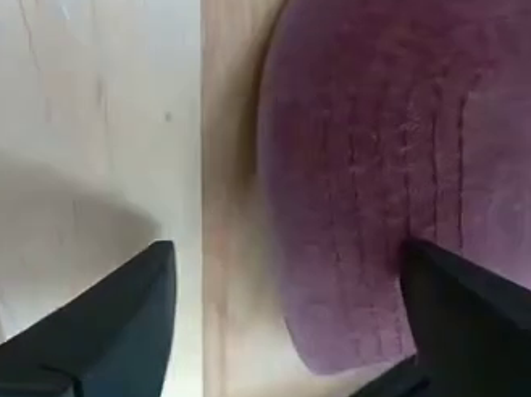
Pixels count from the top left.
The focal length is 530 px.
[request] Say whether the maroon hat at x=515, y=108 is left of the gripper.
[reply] No
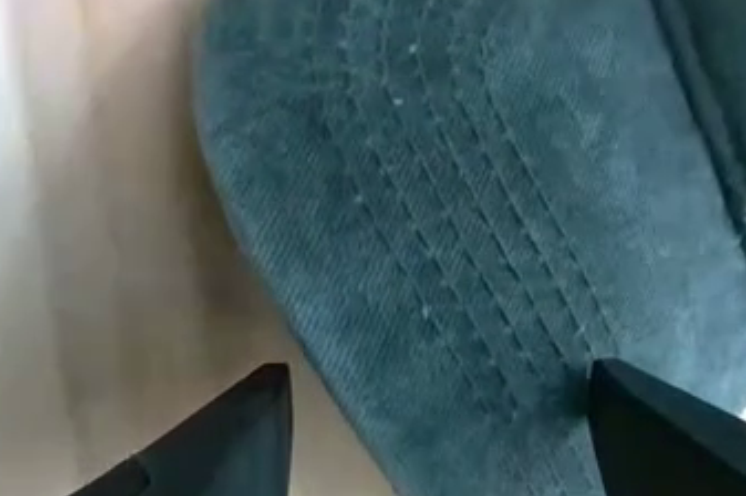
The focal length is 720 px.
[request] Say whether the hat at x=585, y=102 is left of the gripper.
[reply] No
